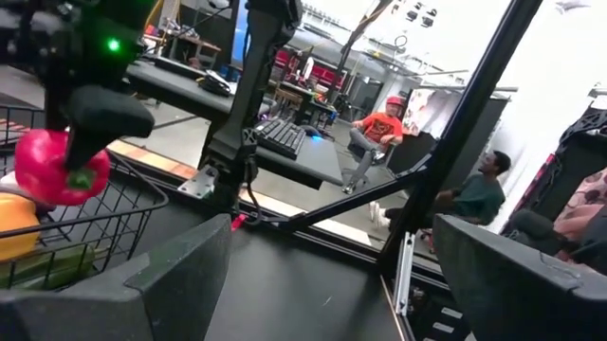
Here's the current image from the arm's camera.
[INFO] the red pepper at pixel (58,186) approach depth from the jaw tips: 195 millimetres
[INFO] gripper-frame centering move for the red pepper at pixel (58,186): left by 268 millimetres and down by 65 millimetres
